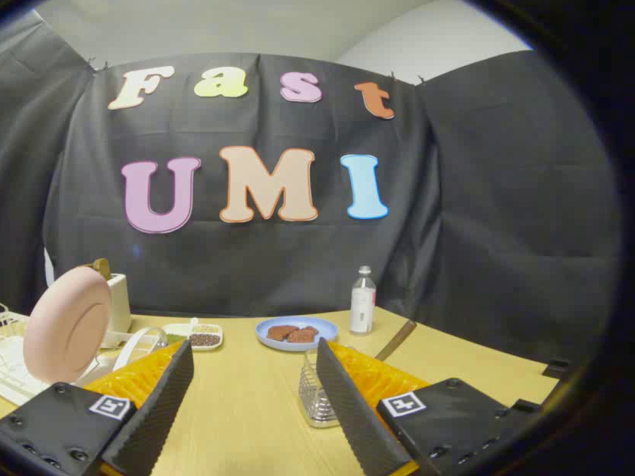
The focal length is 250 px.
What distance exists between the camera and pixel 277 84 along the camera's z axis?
3.159 ft

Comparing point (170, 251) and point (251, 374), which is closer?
point (251, 374)

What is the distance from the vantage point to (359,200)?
3.491 ft

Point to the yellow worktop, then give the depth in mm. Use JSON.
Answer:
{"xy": [240, 421], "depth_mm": 239}

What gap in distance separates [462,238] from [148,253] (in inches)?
52.37

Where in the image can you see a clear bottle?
(363, 300)

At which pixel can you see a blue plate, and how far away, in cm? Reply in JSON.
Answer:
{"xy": [297, 334], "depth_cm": 58.6}

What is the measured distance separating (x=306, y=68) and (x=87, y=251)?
1.426m

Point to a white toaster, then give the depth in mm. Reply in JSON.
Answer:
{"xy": [117, 303], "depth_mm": 426}

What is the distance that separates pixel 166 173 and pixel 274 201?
438 millimetres

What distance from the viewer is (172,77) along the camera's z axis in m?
0.795

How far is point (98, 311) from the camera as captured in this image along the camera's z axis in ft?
0.727

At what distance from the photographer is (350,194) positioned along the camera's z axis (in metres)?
1.055

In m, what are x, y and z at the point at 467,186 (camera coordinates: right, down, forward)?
(0.726, -0.276, 1.011)

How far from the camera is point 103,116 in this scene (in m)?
0.671

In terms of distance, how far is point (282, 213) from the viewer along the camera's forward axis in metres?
0.952

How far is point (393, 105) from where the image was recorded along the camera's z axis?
1177mm

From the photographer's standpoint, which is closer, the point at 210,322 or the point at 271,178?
the point at 210,322

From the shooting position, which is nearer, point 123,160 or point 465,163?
point 123,160

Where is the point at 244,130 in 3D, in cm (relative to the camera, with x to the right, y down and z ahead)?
(-27.2, -50.4, 90.0)

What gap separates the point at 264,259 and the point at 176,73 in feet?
3.607
